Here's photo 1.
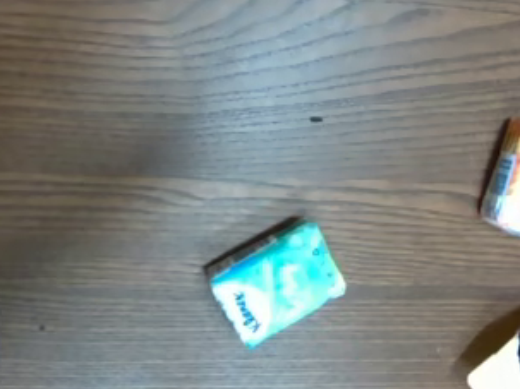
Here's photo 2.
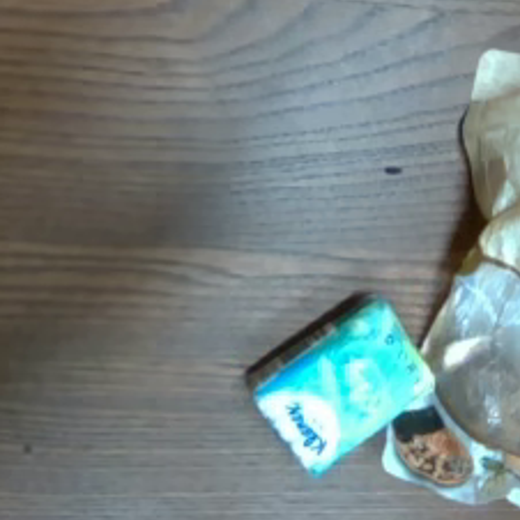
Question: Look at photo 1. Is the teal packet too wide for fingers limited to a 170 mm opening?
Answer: No

